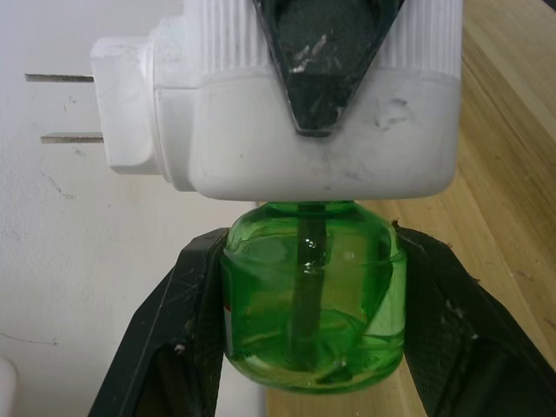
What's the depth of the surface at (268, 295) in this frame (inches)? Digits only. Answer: 2.7
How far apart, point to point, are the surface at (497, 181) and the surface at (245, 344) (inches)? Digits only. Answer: 11.4
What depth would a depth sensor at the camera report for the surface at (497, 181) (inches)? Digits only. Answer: 11.2
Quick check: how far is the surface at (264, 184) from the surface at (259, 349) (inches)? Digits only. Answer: 1.4
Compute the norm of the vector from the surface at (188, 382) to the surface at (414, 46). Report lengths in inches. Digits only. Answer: 2.7
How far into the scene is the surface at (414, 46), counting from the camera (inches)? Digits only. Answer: 2.2
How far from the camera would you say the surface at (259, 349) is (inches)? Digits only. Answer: 2.8
